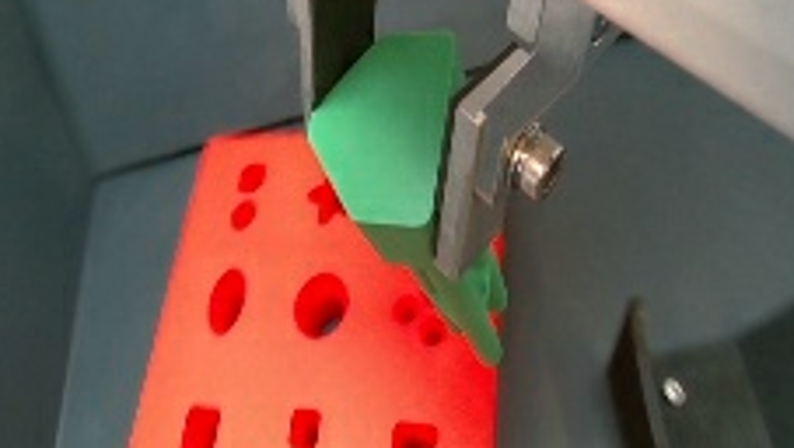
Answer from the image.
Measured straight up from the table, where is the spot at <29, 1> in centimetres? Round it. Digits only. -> 10
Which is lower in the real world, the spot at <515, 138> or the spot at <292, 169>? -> spot at <292, 169>
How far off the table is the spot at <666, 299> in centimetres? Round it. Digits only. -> 0
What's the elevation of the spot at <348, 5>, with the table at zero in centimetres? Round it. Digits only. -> 27
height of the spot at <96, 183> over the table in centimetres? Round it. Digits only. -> 0
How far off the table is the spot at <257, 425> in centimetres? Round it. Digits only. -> 5
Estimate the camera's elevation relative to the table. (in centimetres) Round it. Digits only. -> 36
